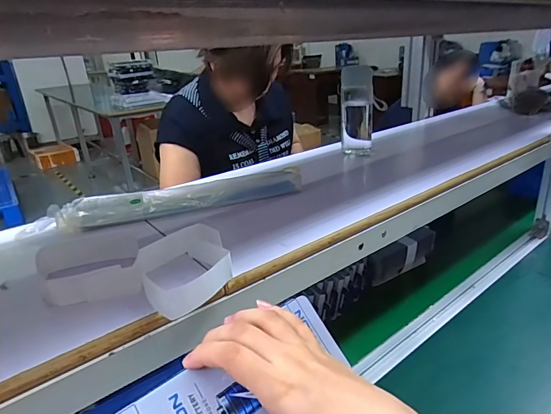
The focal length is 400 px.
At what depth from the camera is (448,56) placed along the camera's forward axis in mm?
1530

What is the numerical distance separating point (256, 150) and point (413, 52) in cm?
48.8

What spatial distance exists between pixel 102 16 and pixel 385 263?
60.5 centimetres

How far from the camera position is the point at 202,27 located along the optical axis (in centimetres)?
31.0

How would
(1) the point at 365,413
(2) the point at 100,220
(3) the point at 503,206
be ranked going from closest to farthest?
(1) the point at 365,413 < (2) the point at 100,220 < (3) the point at 503,206

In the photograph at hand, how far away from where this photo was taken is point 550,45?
1.593m

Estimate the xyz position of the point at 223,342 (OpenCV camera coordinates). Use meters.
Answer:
(-0.036, 0.094, 0.281)

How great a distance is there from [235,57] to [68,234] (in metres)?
0.556

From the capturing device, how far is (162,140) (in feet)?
3.333

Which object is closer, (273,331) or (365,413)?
(365,413)

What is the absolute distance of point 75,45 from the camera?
26.0cm

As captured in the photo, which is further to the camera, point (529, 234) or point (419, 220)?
point (529, 234)

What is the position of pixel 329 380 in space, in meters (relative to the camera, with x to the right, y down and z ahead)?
(0.038, 0.120, 0.274)

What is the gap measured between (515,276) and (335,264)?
43.5cm

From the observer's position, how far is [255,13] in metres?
0.324

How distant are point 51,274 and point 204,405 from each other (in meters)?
0.244

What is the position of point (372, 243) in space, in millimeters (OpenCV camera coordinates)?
(129, 48, 521)

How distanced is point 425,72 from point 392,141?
197 mm

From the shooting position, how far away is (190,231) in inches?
16.99

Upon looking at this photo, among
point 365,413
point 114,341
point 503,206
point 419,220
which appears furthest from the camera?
point 503,206

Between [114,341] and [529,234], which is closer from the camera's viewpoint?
[114,341]

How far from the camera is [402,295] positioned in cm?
79.8

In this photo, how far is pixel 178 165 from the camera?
99.3 centimetres
